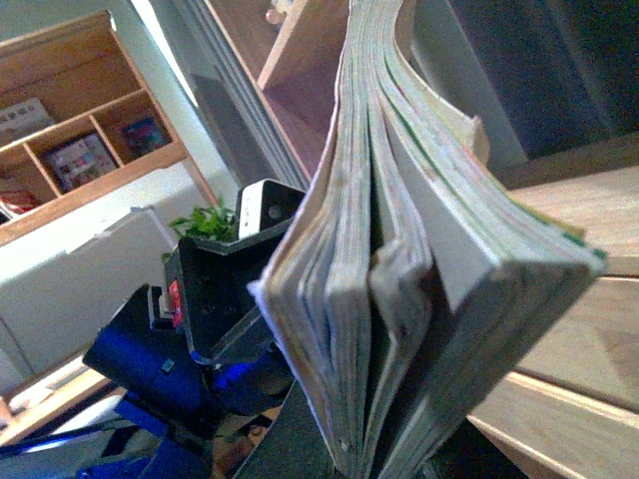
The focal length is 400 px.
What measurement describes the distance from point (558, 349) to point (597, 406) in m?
0.063

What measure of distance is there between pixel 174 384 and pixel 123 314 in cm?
5.0

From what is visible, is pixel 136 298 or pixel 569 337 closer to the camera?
pixel 136 298

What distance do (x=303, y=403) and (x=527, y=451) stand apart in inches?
23.40

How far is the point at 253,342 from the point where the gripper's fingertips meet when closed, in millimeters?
70

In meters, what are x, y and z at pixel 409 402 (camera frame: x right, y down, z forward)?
(0.016, 0.027, 0.068)

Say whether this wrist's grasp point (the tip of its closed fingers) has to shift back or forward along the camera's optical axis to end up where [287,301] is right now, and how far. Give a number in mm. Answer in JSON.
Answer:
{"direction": "back", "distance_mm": 41}

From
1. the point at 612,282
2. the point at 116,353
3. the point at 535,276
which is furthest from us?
the point at 612,282

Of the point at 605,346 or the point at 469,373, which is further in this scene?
the point at 605,346

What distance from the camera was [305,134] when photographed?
2.179 ft

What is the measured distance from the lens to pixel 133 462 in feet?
0.708

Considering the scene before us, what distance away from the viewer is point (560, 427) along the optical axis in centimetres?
43.9

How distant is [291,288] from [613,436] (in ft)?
1.511

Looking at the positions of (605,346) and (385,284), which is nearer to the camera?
(385,284)

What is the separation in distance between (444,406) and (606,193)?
453 mm

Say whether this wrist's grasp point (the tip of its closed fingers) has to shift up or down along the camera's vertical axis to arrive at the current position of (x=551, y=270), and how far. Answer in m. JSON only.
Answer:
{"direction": "up", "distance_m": 0.019}

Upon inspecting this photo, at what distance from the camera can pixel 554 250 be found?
5.4cm

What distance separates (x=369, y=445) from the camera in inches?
2.66

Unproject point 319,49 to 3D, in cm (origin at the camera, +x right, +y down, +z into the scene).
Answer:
(-0.1, -29.3, 59.4)

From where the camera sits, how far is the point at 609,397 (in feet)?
1.165

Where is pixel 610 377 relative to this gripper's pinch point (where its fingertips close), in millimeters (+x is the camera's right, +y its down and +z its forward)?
(245, 94, 242)

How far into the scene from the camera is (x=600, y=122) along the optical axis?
53.5 cm

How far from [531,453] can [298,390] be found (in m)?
0.590

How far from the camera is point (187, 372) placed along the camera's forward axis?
233 millimetres

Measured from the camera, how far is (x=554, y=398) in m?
0.421

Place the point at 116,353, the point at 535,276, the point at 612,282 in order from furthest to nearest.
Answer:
the point at 612,282 > the point at 116,353 > the point at 535,276

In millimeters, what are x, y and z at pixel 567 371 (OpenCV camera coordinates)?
(242, 125, 385)
